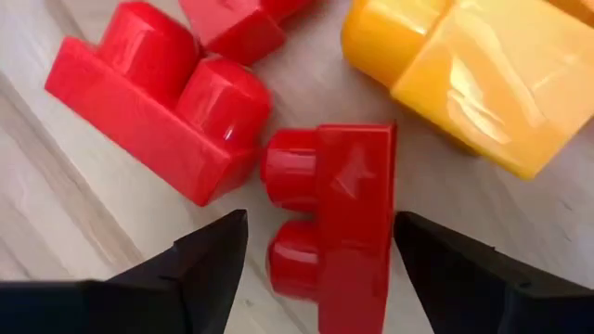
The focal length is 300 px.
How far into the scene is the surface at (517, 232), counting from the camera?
3.4 in
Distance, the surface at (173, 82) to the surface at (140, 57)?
0.4 in
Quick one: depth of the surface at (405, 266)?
4.0 in
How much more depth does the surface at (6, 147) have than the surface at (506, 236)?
1.3 in
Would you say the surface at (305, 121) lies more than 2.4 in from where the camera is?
yep
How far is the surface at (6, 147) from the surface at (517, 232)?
7.4 in
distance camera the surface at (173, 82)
3.3 in
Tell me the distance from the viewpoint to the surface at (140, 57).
3.1 in
